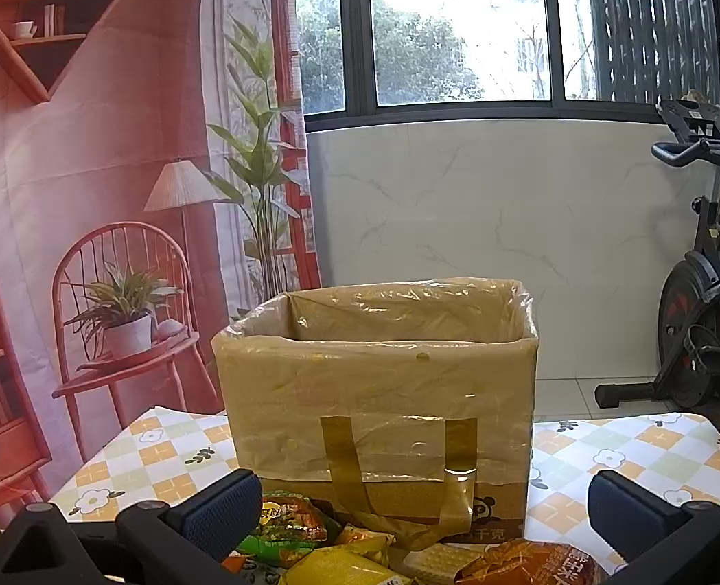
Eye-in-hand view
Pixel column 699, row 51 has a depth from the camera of 1.541 m.
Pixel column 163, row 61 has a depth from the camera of 1.206 m.
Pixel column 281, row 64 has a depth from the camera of 1.523 m.
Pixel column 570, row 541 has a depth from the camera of 0.441 m.
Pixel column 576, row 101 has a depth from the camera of 1.693 m.
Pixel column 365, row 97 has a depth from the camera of 1.889 m.
